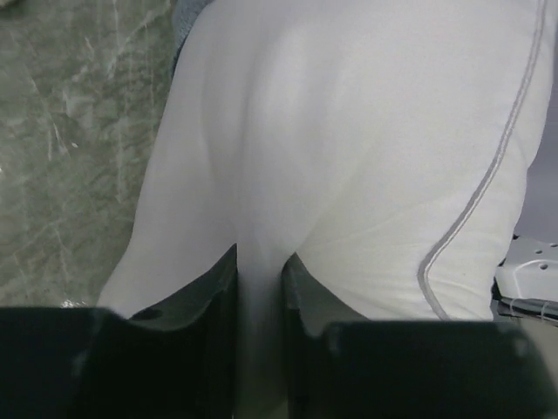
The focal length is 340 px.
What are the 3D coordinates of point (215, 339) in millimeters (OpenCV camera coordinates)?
(-13, 27, 73)

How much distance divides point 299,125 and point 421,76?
0.247 ft

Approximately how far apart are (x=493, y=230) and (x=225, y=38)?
18.2 cm

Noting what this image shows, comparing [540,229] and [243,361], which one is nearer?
[243,361]

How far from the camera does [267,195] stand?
0.15 meters

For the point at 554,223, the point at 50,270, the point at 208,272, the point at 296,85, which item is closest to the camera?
the point at 208,272

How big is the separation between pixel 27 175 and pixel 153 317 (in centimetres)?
26.8

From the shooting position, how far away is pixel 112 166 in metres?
0.30

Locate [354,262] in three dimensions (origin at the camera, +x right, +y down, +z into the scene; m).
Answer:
(0.035, 0.023, 0.156)

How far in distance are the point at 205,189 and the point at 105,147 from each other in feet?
0.59

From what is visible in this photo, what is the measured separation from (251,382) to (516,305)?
733 millimetres

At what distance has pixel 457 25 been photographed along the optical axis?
0.19 meters

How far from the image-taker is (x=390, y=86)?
0.17 meters

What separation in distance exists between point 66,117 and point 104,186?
6.4 centimetres

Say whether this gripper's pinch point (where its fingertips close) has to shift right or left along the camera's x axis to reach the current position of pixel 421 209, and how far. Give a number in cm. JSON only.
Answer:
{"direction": "right", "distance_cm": 7.9}

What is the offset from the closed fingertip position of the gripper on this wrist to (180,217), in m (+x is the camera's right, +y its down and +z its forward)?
(-0.045, -0.015, 0.028)

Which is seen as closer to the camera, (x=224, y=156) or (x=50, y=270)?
(x=224, y=156)

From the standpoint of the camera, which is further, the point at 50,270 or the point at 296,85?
the point at 50,270

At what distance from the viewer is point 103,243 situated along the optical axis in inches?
11.86

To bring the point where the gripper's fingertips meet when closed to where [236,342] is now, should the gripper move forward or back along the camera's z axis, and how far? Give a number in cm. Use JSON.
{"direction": "back", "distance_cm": 4.3}

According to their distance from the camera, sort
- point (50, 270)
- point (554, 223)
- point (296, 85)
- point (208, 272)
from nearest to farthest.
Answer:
point (208, 272) < point (296, 85) < point (50, 270) < point (554, 223)

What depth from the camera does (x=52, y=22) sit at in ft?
0.91

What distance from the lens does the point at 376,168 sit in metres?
0.17

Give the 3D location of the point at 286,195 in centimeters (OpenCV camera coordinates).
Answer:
(0.4, -0.7, 14.8)

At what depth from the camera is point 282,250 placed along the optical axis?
0.438ft

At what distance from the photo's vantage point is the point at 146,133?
32.0 centimetres

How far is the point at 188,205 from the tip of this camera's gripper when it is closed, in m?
0.05
